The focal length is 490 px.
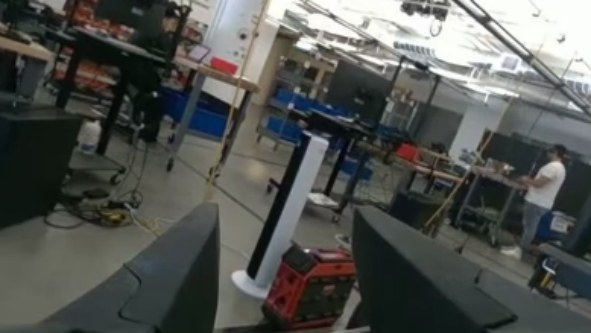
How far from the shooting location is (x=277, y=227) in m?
2.29

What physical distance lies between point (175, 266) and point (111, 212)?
8.411 feet

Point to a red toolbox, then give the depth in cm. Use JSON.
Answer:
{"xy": [307, 288], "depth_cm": 206.4}

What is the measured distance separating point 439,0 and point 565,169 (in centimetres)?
192.3

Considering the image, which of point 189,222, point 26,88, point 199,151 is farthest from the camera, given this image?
point 199,151

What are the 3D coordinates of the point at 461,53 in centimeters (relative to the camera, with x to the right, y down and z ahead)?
(158.8, -109.5, 490.6)

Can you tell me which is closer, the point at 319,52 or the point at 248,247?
the point at 248,247

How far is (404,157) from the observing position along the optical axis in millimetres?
3955

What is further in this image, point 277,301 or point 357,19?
point 357,19

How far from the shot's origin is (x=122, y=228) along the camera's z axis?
2391 millimetres

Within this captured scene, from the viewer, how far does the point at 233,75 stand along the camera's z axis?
11.370 feet

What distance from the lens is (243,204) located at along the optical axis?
3.46 meters

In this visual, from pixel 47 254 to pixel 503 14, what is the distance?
423.6cm

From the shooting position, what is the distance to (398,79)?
4999mm

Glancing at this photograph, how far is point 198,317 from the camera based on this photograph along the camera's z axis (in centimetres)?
7.8

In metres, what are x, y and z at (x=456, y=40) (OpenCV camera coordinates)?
(1.542, -1.226, 4.887)

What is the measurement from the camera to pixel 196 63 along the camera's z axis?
3280 millimetres

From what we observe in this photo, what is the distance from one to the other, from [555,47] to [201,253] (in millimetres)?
5214
